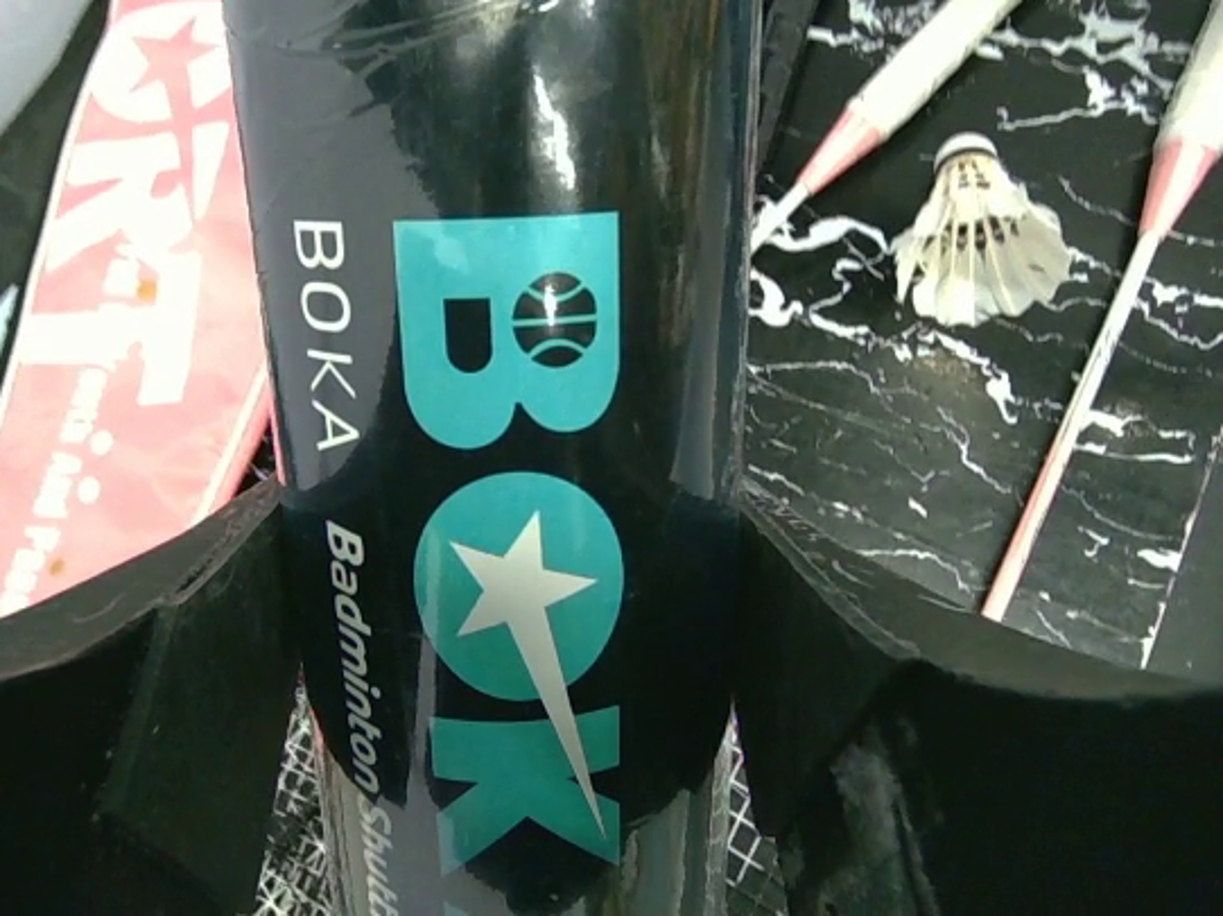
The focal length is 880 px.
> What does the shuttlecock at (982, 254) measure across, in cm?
6.3 cm.
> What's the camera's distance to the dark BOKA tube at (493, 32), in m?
0.083 m.
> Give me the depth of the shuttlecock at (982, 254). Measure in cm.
38.9 cm.
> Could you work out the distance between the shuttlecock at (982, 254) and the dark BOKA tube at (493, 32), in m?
0.369 m.
